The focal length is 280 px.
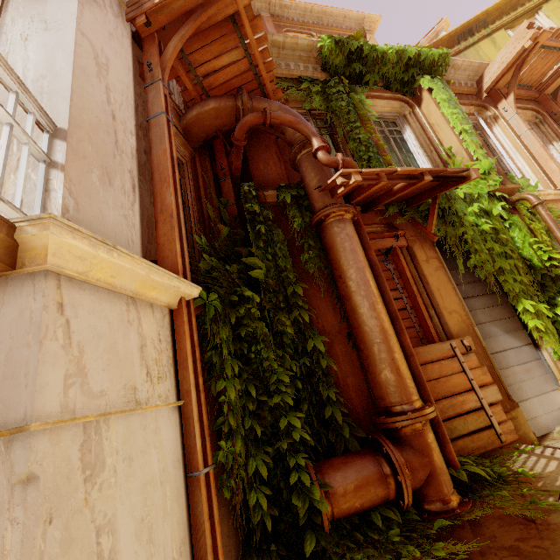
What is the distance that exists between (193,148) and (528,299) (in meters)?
6.74

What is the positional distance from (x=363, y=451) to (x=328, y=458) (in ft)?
1.30

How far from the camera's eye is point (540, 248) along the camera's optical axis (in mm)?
5734

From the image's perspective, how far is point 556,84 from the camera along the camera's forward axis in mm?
8938

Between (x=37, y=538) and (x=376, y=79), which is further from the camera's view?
(x=376, y=79)

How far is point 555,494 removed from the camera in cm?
260

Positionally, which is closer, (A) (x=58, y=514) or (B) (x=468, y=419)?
(A) (x=58, y=514)

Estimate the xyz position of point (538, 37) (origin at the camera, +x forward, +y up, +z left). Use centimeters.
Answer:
(737, 639, -680)

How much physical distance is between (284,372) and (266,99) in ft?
14.9

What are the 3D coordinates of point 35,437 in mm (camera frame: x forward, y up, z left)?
(1146, -646, 1001)

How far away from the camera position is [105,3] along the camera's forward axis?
123 inches

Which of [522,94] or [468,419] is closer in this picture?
[468,419]

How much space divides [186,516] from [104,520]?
25.3 inches

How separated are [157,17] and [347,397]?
548 cm

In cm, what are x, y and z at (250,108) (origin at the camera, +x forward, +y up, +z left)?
(476, 292, 50)

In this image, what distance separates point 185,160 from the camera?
5059mm

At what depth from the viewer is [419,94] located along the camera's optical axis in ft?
25.1

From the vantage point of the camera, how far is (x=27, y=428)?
3.71 ft

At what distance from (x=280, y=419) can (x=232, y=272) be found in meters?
1.79

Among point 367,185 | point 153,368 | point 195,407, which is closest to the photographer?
point 153,368

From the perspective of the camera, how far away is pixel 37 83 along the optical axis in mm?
2172

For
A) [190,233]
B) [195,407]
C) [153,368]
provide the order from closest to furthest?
[153,368]
[195,407]
[190,233]

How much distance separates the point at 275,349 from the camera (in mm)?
3439
